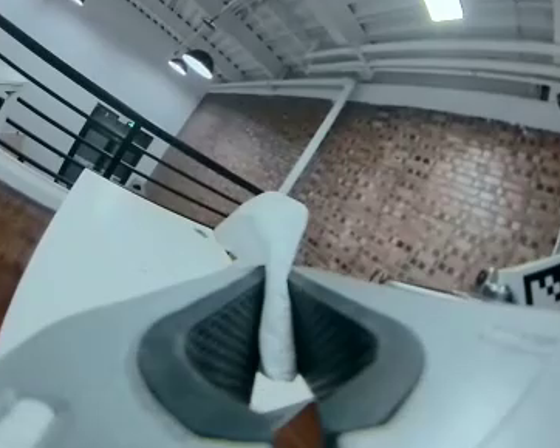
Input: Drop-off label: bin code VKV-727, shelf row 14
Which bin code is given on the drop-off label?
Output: The bin code is VKV-727.
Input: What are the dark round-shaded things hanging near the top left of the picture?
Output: Hanging lamps
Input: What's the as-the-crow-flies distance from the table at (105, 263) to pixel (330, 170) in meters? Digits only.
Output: 2.05
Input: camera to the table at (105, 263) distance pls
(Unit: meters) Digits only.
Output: 0.43
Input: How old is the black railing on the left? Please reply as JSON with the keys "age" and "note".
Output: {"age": null, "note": "The railing's age can't be told from the photo."}
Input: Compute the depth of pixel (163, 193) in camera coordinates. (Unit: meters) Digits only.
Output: 4.57
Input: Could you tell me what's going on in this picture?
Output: A gripper with dark fingers holds a limp white item over a white surface, in a room with a brick wall, a black railing and exposed ceiling pipes.
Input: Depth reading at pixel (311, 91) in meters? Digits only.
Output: 2.73
